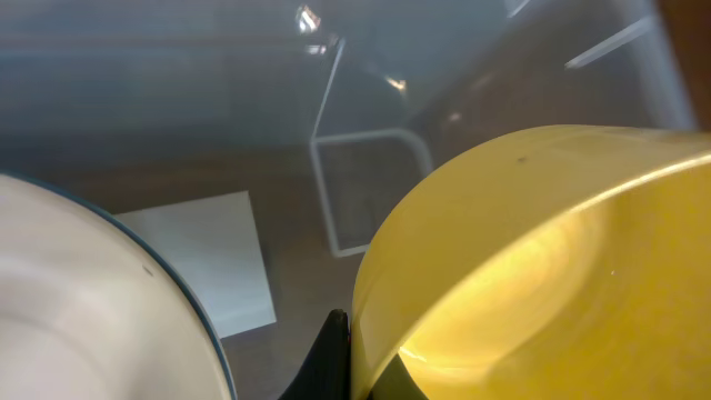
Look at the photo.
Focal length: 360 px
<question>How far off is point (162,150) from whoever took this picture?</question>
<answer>192 mm</answer>
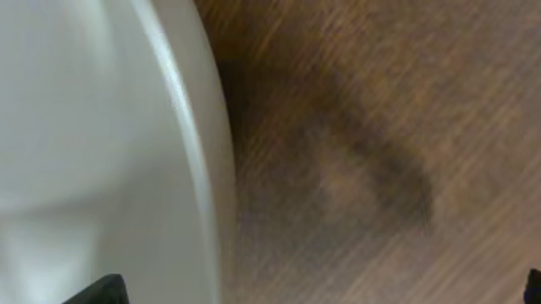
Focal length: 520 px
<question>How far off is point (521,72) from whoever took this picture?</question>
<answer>101 mm</answer>
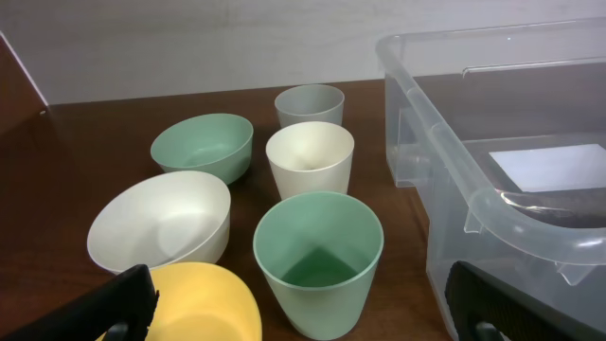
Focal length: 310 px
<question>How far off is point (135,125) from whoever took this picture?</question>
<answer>517 mm</answer>
